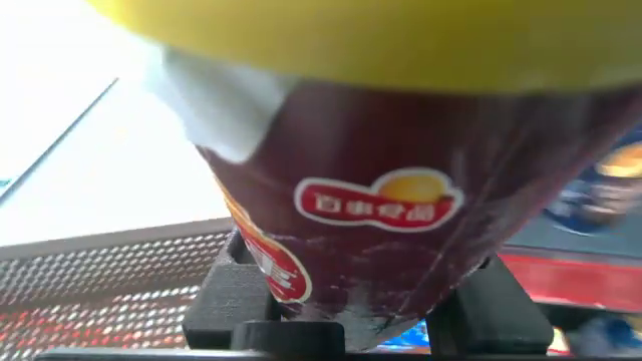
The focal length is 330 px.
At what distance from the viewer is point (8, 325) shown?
34.8 cm

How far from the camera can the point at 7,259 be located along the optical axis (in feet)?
1.06

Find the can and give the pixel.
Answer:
(380, 201)

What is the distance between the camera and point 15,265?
327 millimetres

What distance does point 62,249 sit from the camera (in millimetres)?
335

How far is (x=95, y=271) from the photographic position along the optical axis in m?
0.36

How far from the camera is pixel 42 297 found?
352mm

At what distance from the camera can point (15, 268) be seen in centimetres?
32.9

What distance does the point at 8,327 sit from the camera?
13.65 inches
